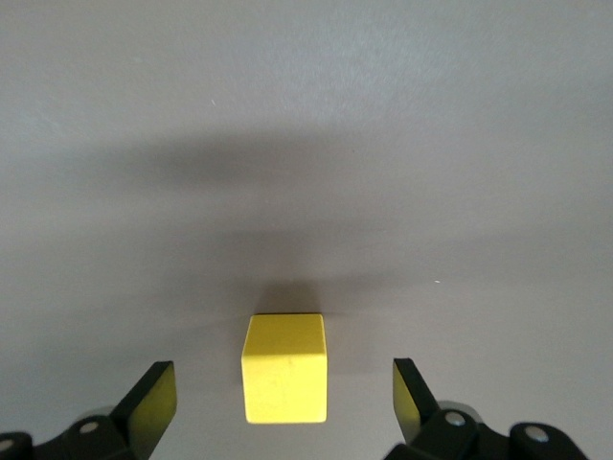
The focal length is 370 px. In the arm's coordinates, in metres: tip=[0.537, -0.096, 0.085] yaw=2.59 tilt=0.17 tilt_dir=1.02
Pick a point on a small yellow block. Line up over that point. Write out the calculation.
Small yellow block: at (283, 367)
Where the gripper would land: (291, 283)
Offset right in the image ≈ -0.003 m
Offset up in the image ≈ -0.029 m
Image right, in the arm's axes = (cos(yaw), sin(yaw)) = (cos(2.59), sin(2.59)) = (-0.852, 0.524)
Image up, in the arm's axes = (-sin(yaw), cos(yaw)) = (-0.524, -0.852)
Move = offset right × image right + offset up × image up = -0.003 × (-0.852, 0.524) + (-0.029) × (-0.524, -0.852) = (0.018, 0.023) m
Target = tip + move = (0.537, -0.096) + (0.018, 0.023) = (0.555, -0.073) m
Length of the move = √(0.018² + 0.023²) = 0.029 m
Already lined up (within 0.02 m)? 0.029 ≥ 0.02, so no
